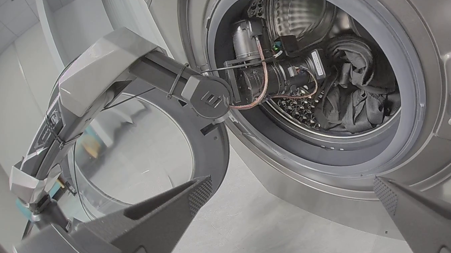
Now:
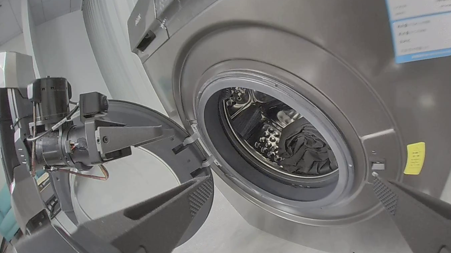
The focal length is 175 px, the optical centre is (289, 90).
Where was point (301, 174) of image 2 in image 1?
[337, 133]
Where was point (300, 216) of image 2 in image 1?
[329, 185]
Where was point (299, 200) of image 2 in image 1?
[331, 165]
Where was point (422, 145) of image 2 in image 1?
out of view
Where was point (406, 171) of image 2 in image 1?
out of view
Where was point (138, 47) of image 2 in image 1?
out of view
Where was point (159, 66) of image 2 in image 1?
out of view
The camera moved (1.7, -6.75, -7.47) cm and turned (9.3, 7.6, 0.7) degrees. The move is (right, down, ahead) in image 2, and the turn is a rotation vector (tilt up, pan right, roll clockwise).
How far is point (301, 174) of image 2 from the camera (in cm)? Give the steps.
Match in image 1: (337, 133)
Lens distortion: too large to triangulate
Depth ≈ 41.6 cm
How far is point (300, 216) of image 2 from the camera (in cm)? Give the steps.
Match in image 1: (329, 185)
Lens distortion: too large to triangulate
Depth ≈ 36.0 cm
